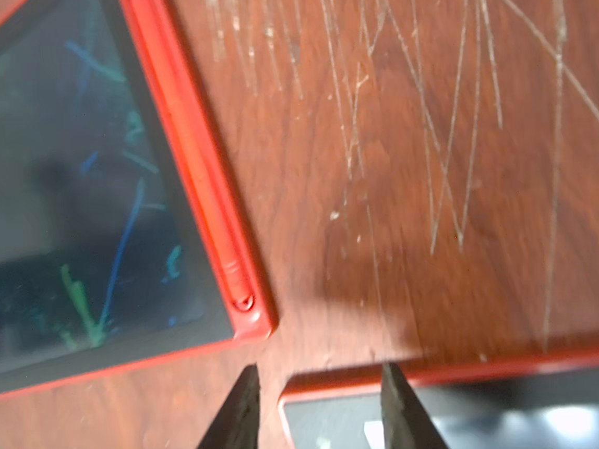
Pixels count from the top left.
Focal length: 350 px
claw tip to the stylus located at <143, 10> distance (metres):
0.124
approach-axis distance from the jaw tips to the writing tablet located at <49, 182> (metres):
0.065
the writing tablet located at <49, 182> left/right from fingers (metres; positive means right):
-0.113
